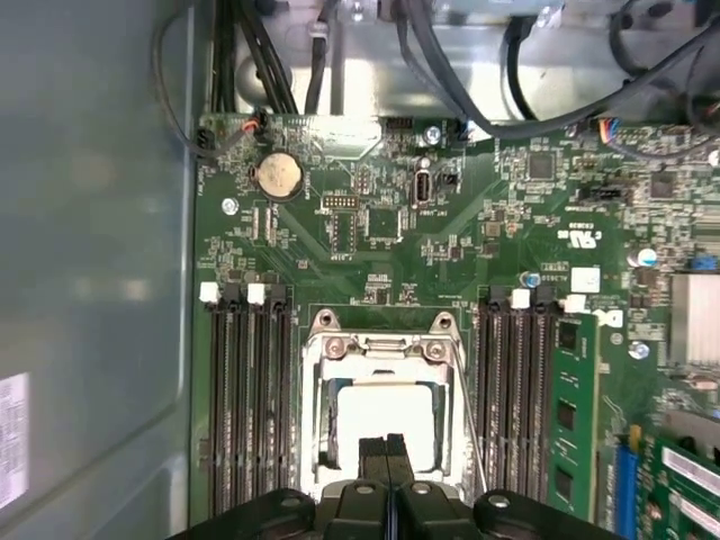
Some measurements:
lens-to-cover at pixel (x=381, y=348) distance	20cm.
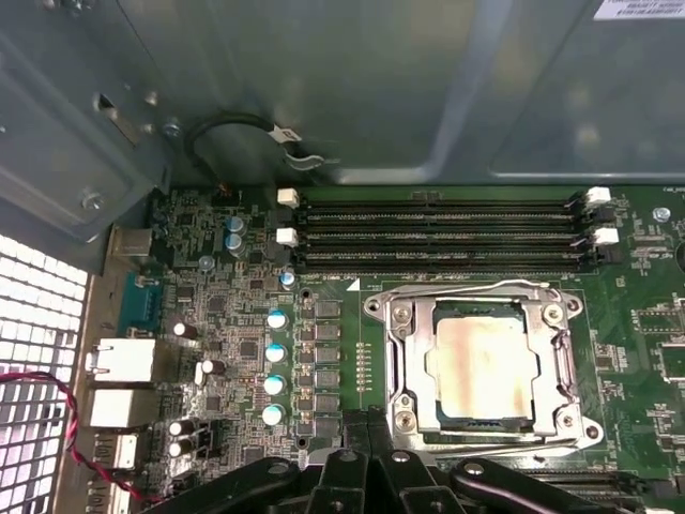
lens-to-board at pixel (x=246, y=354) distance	19cm.
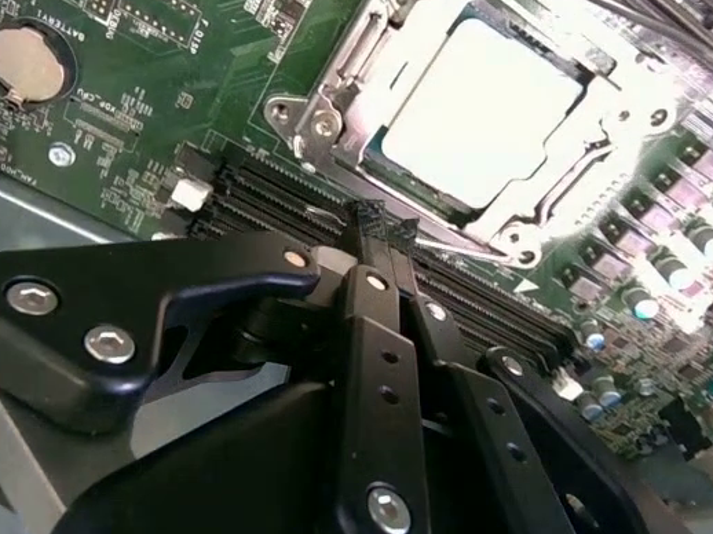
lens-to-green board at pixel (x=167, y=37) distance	15cm.
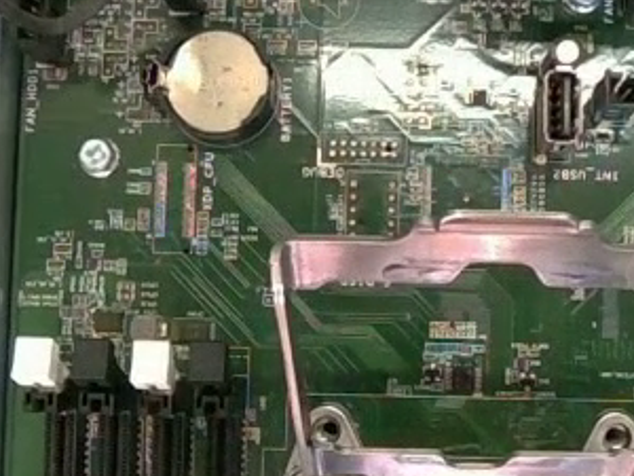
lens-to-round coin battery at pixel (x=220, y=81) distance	17cm.
